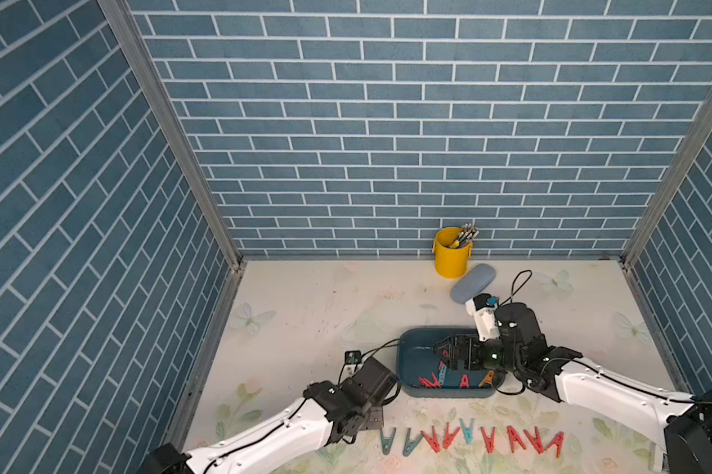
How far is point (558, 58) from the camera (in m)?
0.839
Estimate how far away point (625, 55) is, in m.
0.839
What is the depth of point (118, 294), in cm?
78.1
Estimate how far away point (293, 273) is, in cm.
119.9
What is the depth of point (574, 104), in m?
0.917
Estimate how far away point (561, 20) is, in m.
0.788
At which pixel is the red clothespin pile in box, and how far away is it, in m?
(465, 380), 0.961 m
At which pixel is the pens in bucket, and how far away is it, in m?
(468, 233), 1.057 m
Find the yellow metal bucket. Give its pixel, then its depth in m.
(452, 262), 1.170 m
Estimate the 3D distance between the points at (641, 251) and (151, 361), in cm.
130.3
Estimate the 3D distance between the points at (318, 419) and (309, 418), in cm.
1.3
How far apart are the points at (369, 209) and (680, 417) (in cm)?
87.5
